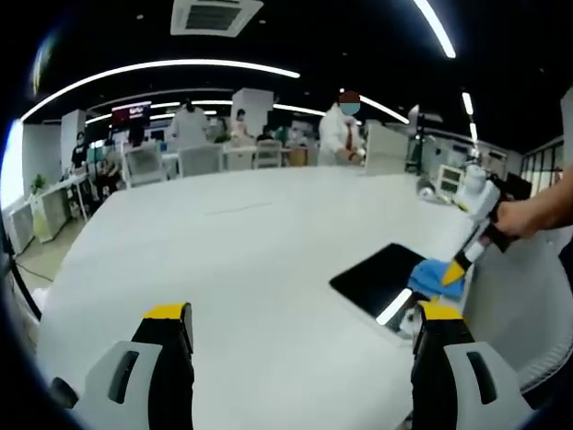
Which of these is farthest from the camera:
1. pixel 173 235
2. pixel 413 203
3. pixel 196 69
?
pixel 196 69

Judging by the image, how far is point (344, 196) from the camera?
29.33 inches

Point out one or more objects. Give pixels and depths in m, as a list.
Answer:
- white table (241,261): 0.339 m
- table stand chairs (200,159): 1.698 m

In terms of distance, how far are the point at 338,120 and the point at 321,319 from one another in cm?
184.8

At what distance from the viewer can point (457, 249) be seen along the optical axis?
36.6 cm

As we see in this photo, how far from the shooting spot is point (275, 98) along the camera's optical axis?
4.637 meters

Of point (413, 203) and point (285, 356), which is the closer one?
point (285, 356)

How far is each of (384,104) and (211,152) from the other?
204.43 inches

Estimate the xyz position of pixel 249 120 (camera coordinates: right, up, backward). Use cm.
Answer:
(-97.5, 241.3, -451.0)

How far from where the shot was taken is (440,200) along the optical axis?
800 millimetres

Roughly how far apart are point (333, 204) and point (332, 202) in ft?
0.111

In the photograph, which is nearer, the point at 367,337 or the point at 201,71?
the point at 367,337

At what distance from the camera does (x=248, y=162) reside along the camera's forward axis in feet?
10.329

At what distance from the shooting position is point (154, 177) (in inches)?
65.48

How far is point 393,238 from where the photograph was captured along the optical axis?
43.0 centimetres

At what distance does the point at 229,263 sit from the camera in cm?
33.0

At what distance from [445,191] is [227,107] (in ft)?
17.421

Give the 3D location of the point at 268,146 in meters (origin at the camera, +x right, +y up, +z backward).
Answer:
(-0.330, 1.217, -3.341)
